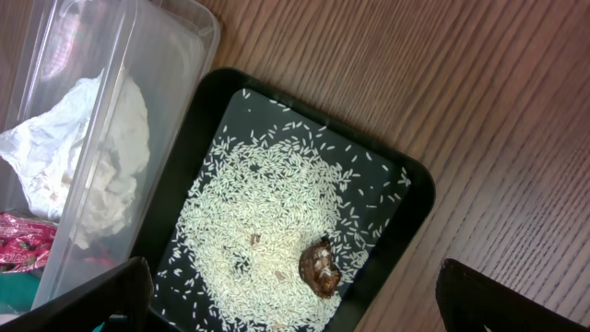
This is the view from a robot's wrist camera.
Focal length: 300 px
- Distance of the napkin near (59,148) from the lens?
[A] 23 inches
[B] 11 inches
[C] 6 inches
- B
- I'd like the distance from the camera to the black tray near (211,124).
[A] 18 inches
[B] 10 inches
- B
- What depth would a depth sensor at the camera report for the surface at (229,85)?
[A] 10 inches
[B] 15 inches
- A
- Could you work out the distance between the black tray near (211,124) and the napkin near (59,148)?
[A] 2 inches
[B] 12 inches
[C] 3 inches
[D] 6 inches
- D
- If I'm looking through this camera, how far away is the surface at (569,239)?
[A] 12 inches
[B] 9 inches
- B
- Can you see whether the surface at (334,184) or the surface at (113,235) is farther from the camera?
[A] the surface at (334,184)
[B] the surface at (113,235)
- B
